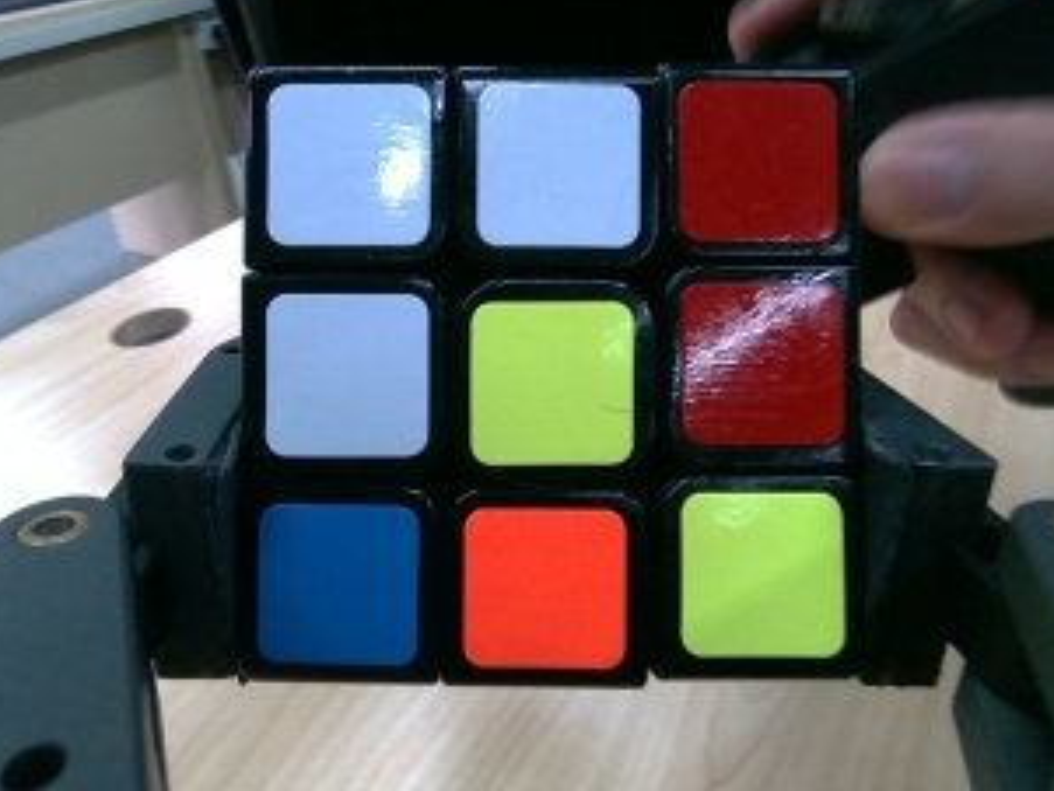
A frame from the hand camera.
width check, the multicoloured puzzle cube near column 548, row 502 vs 3 in: is it wider
nope
Quick one: depth of the multicoloured puzzle cube near column 548, row 502?
3.0 in
